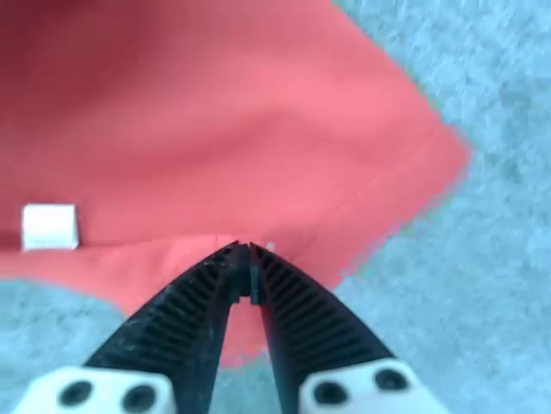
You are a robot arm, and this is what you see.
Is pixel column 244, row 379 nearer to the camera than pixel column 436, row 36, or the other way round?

Pixel column 436, row 36.

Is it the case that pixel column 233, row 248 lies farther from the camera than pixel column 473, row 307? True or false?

False.

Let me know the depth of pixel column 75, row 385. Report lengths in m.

0.075 metres.

